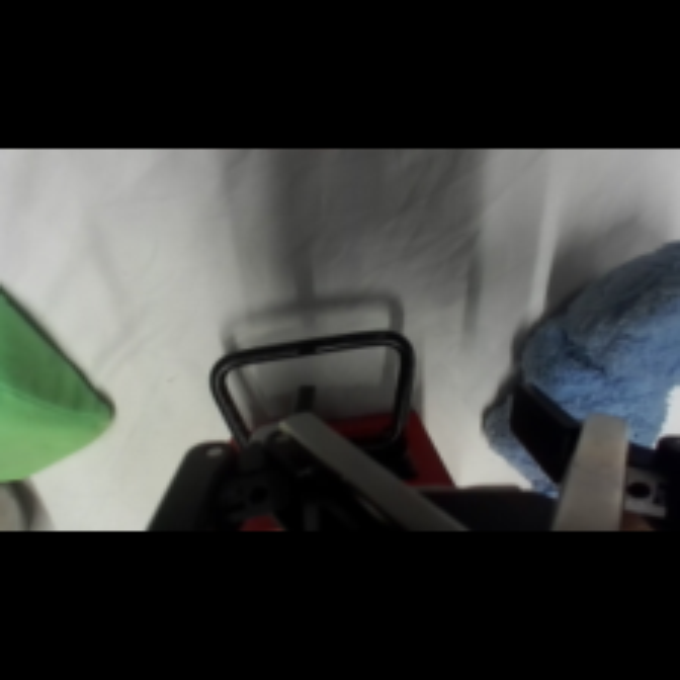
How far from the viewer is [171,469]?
242 millimetres

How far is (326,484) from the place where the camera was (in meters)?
0.092

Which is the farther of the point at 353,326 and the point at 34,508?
the point at 34,508

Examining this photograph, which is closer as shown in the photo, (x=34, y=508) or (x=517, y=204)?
(x=517, y=204)

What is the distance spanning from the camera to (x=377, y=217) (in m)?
0.191

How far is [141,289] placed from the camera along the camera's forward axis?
197 mm

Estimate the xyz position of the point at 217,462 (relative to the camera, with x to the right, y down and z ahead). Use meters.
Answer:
(-0.032, 0.031, 0.096)

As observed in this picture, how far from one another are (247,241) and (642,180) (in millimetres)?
209

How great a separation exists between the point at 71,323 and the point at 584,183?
0.284m

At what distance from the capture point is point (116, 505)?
251 mm

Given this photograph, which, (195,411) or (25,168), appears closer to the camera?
(25,168)

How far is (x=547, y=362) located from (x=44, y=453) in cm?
28.1

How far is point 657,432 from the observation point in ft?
0.629

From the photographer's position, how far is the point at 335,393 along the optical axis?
22.9 cm

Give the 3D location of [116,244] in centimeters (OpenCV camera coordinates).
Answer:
(-11.5, -5.1, 18.8)

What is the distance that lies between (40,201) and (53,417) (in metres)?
0.107

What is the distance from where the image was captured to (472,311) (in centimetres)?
21.4
